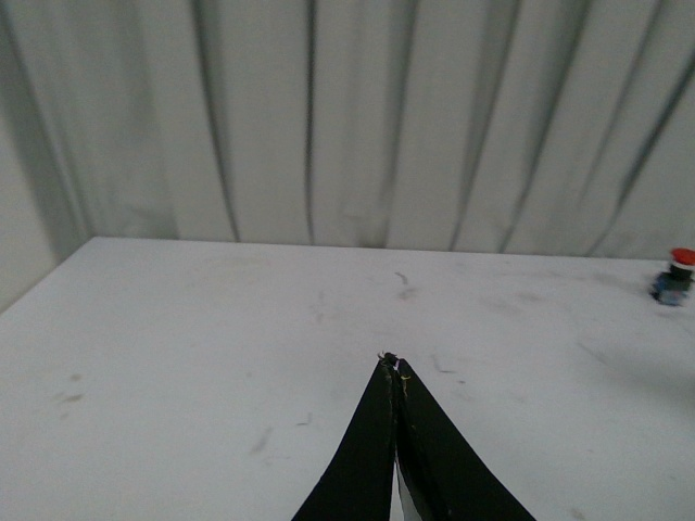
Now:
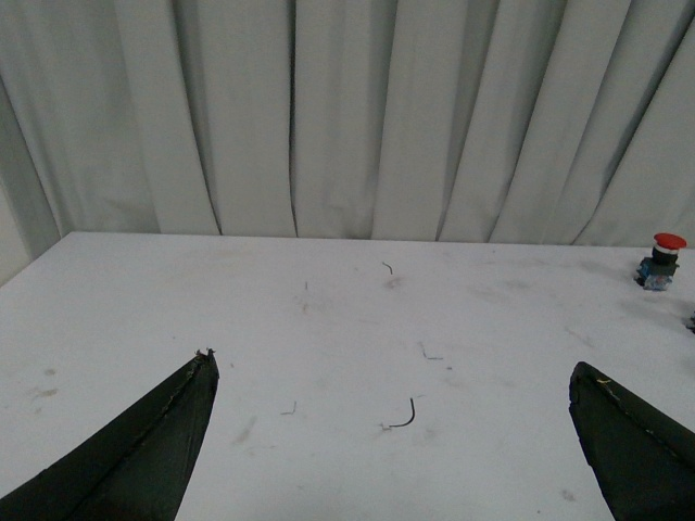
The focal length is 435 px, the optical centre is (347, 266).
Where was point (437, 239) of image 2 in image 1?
[451, 249]
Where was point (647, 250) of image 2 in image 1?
[663, 263]
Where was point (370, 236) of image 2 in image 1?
[385, 245]
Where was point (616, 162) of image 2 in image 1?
[633, 175]
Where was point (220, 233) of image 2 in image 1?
[238, 241]
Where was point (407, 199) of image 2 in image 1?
[422, 209]
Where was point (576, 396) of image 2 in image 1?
on the gripper
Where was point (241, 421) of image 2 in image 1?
[258, 431]
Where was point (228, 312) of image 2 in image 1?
[245, 320]
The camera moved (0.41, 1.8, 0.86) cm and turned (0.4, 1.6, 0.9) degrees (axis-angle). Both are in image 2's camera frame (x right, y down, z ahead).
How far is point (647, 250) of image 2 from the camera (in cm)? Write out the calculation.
In image 1: (663, 263)
Lens distortion: small
Corrected for the turn = (663, 263) rotated by (-0.4, -1.6, -0.9) degrees = (645, 261)
Disparity in y = 261 - 250 = 11 px
Pixels from centre = 261 - 266 = -5 px
Depth = (focal length * move down - pixels from centre * move ahead) / disparity = (435 * 1.8 - (-5) * 0.86) / 11 = (783 - (-4.3)) / 11 = 787.3 / 11 = 71.6 cm
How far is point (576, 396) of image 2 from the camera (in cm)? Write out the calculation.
In image 1: it moves with the camera, so can't triangulate
Depth by eye ≈ 9.8 cm
